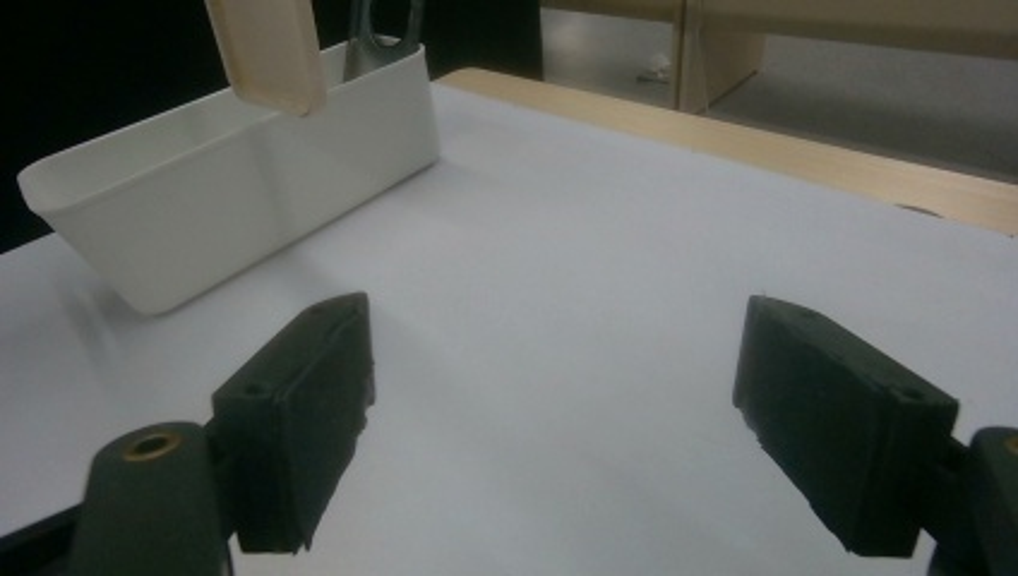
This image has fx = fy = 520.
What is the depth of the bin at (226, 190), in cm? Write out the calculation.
Real size ≈ 25.6 cm
Opposite edges: (73, 246), (432, 108)
Size in the image = √((432 - 73)² + (246 - 108)²) = 385 px
Distance from the camera = focal length · real size / size in the image = 520 · 25.6 / 385 = 34.6 cm
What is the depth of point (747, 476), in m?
0.216
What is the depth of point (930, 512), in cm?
6.6
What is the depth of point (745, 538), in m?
0.198
